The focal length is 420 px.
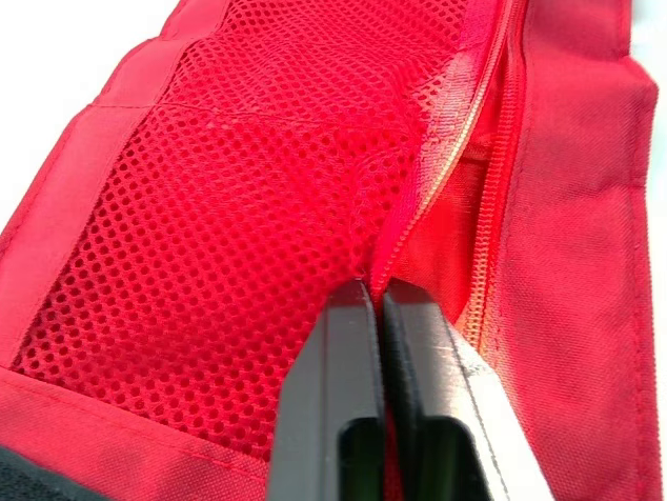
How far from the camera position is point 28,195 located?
0.136m

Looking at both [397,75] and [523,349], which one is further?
[397,75]

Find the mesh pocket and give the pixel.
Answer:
(238, 209)

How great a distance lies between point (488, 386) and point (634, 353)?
50 millimetres

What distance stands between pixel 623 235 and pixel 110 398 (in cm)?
13.3

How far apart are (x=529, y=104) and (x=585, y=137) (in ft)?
0.058

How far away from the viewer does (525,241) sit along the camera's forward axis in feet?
0.336

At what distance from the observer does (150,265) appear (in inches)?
4.48

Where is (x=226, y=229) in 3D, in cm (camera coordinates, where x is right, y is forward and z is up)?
(-3.0, 11.5, 0.6)

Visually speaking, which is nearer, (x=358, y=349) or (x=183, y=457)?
(x=358, y=349)

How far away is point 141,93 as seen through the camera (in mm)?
148

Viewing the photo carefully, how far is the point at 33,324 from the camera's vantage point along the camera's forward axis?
0.112 metres

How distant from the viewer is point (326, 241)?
10.7 cm

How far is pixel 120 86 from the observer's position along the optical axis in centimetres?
15.5

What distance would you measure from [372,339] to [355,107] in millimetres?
78

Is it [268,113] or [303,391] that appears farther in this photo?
[268,113]

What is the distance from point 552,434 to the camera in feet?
0.274

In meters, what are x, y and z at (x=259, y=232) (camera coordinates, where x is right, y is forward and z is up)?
(-0.020, 0.113, 0.005)
